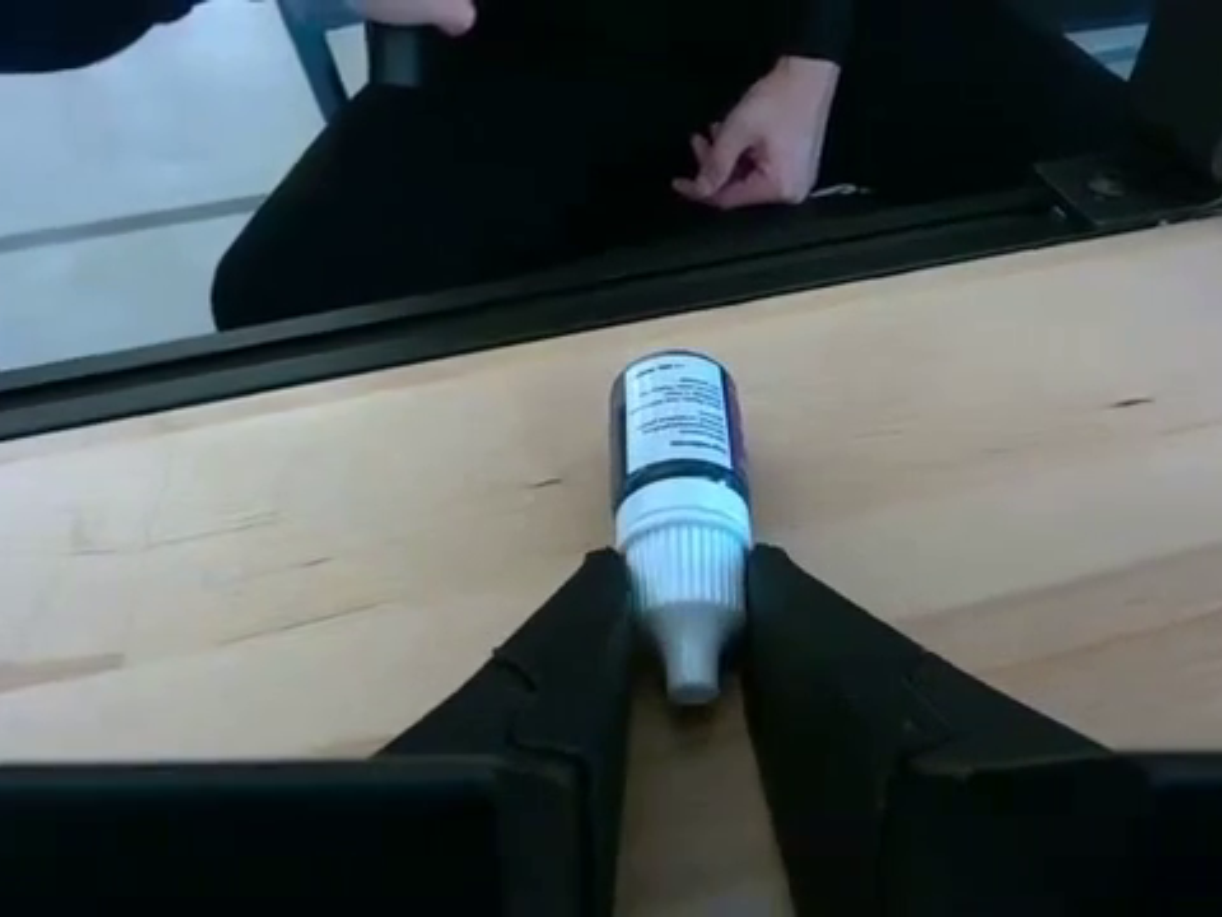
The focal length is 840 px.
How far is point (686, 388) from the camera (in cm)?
11.6
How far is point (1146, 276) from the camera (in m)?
0.15
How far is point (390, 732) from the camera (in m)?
0.10
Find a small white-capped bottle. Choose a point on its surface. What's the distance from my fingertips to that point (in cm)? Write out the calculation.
Where the fingertips would meet: at (702, 599), depth ≈ 10.9 cm
Small white-capped bottle: at (681, 497), depth ≈ 10.4 cm
Forward = object depth - fingertip depth = 10.4 - 10.9 = -0.5 cm
Right of the fingertips ≈ -0.3 cm
Down from the fingertips ≈ -1.3 cm
Total distance = √(forward² + right² + down²) = √((-0.5)² + (-0.3)² + (-1.3)²) = 1.4 cm
